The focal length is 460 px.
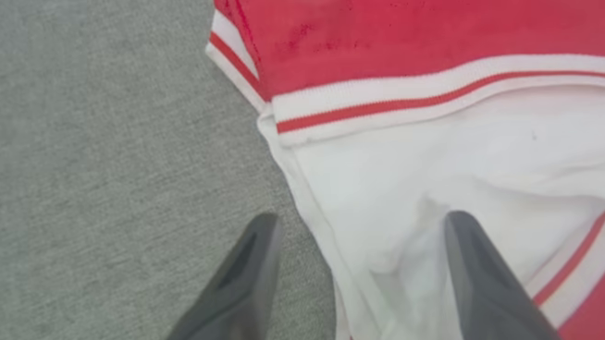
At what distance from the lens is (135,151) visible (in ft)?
0.582

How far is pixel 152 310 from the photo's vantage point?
0.503 ft

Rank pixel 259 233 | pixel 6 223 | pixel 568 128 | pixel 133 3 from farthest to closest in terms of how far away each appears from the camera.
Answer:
pixel 133 3 > pixel 6 223 > pixel 568 128 > pixel 259 233

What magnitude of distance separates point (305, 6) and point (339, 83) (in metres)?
0.036

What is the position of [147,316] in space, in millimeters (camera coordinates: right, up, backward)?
(-49, -47, -153)

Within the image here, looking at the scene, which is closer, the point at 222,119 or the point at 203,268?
the point at 203,268

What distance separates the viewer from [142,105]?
18.6 centimetres

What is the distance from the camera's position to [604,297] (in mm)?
134

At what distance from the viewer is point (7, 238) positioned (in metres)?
0.169

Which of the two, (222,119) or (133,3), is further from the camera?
(133,3)

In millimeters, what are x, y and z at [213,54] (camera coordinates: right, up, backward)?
(-33, 44, -185)

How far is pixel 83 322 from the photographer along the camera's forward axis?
0.505ft

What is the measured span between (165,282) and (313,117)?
73 mm

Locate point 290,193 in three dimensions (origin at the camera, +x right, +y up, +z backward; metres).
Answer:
(-0.004, -0.008, -0.164)

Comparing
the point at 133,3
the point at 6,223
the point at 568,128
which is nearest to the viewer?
the point at 568,128

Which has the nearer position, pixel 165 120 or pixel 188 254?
pixel 188 254

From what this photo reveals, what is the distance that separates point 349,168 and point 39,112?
12.3 cm

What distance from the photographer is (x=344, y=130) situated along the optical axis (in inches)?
6.09

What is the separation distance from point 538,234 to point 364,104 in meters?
0.073

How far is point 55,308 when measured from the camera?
15.7 centimetres

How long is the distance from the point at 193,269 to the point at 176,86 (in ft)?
0.241

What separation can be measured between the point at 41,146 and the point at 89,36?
52 millimetres

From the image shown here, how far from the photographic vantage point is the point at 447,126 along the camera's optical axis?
0.498 feet
